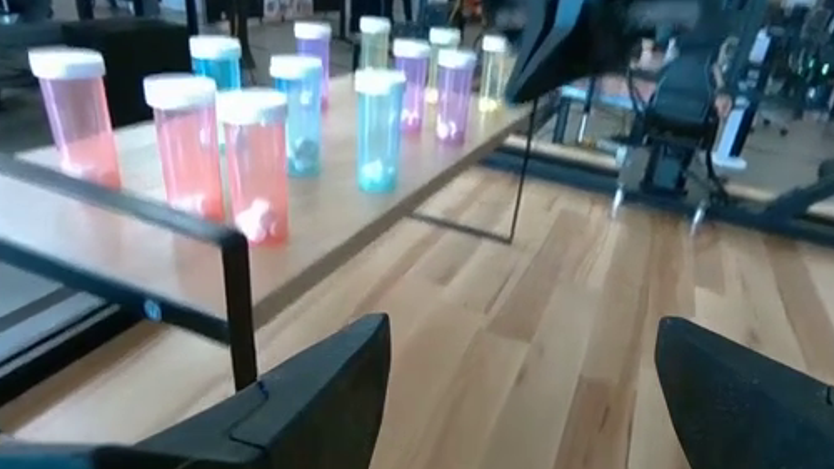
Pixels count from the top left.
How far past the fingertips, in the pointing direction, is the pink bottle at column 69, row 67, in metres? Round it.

0.14 m

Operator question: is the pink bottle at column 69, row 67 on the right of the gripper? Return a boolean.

False

